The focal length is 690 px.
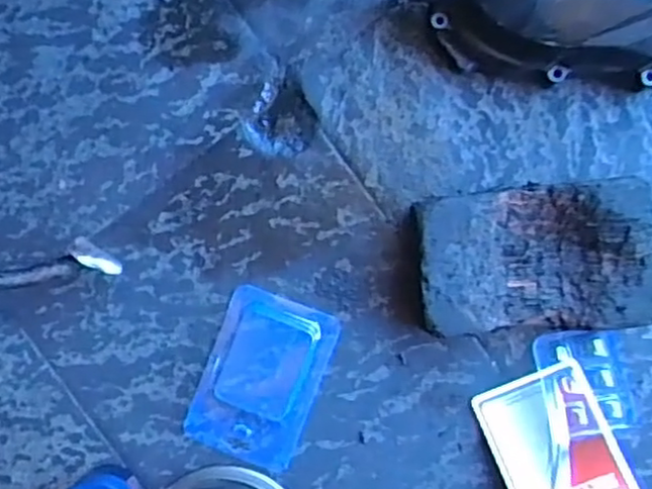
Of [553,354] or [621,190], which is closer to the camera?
[621,190]

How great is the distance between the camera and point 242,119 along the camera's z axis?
555 millimetres

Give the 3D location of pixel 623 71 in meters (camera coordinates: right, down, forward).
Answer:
(0.225, -0.131, 0.528)

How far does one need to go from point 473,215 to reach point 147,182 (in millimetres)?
261

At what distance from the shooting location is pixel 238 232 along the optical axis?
55.6cm

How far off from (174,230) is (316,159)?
129 mm

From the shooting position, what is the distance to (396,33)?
0.551m

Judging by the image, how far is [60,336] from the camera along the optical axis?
1.844 feet

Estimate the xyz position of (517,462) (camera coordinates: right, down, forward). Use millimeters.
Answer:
(149, 170, 531)

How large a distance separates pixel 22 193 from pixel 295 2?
0.881 feet

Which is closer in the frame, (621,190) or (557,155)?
(621,190)

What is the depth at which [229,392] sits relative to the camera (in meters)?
0.555

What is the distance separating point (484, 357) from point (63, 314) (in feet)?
1.133

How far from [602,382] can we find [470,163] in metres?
0.202

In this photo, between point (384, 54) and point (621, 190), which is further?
point (384, 54)

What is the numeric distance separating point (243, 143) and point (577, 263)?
0.898 feet

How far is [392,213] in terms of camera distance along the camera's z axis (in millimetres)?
552

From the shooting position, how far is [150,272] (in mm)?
559

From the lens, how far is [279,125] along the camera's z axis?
1.822 ft

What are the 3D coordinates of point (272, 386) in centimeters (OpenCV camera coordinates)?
(-4.3, 11.5, 55.1)

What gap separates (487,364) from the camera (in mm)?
549
